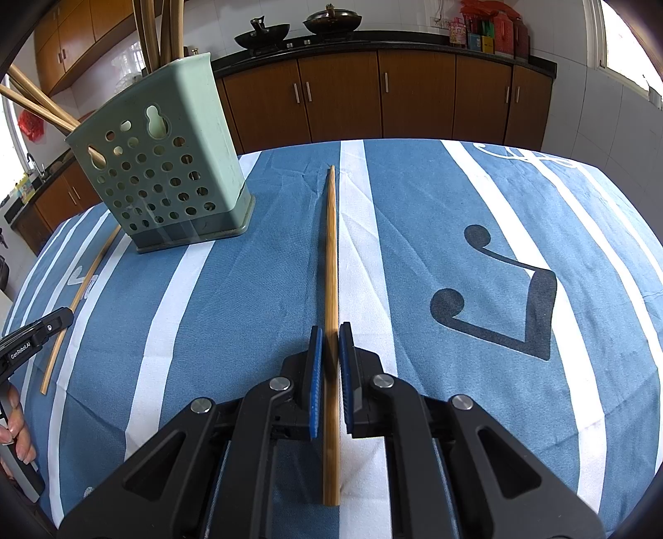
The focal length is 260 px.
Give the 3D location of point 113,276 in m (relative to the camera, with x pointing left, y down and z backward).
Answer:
(0.222, 0.007, -0.191)

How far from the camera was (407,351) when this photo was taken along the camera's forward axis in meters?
0.121

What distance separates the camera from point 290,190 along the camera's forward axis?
0.758 ft

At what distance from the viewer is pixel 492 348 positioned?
11.4 cm

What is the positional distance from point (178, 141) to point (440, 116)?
1414mm

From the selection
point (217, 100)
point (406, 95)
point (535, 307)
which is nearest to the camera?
point (535, 307)

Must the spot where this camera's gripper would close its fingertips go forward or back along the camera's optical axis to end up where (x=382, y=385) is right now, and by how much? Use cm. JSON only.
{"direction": "back", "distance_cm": 5.3}

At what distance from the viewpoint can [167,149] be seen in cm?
13.3

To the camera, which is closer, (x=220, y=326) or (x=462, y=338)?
(x=462, y=338)

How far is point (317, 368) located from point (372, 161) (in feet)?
0.743

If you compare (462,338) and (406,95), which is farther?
(406,95)

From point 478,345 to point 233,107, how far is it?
1394mm

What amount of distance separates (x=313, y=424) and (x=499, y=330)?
114 mm

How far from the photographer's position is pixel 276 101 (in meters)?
1.051

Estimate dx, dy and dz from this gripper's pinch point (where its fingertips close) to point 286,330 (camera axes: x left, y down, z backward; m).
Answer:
(0.026, -0.003, -0.009)

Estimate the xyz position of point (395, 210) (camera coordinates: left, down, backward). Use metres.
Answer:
(-0.050, -0.047, -0.196)

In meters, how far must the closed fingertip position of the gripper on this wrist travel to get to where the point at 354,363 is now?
0.039

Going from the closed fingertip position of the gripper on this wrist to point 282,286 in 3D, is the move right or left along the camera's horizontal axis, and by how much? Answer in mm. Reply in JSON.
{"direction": "left", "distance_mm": 32}

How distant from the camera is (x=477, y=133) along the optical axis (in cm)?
116.4

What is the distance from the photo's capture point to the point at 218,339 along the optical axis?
137 millimetres

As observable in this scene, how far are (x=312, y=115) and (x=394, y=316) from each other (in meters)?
1.281

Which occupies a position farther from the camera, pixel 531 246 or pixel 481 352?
pixel 531 246

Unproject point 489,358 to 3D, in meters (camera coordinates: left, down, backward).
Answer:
(-0.083, 0.047, -0.110)

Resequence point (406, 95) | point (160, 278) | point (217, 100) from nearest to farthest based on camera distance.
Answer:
1. point (217, 100)
2. point (160, 278)
3. point (406, 95)

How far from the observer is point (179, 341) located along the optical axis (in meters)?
0.138

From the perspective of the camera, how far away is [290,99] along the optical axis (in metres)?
1.051

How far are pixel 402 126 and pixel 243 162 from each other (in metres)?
1.186
